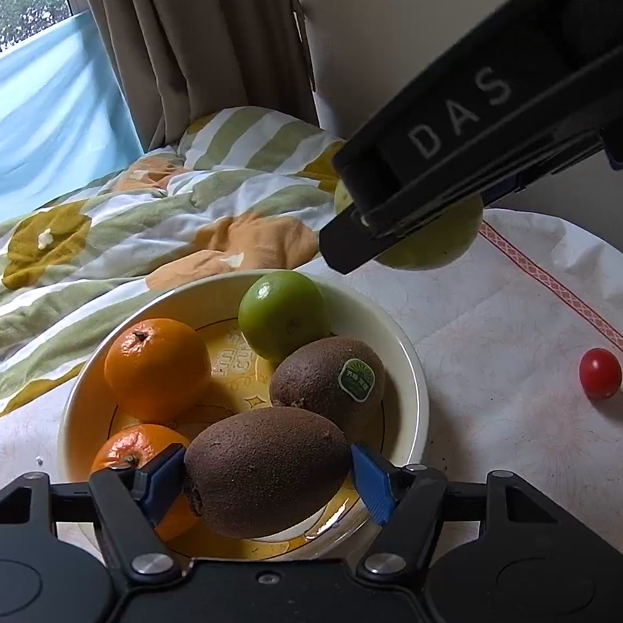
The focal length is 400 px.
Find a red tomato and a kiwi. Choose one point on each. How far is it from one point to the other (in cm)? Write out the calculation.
Red tomato: pixel (598, 365), depth ≈ 17.8 cm
Kiwi: pixel (258, 470), depth ≈ 12.1 cm
Difference across the image ≈ 20.8 cm
Depth difference = 17.8 − 12.1 = 5.7 cm
Distance = √(difference across the image² + depth difference²) = √(20.8² + 5.7²) = 21.6 cm
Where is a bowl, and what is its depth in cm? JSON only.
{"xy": [206, 305], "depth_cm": 26.5}
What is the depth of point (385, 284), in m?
0.283
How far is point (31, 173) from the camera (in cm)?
106.9
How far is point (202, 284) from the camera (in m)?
0.260
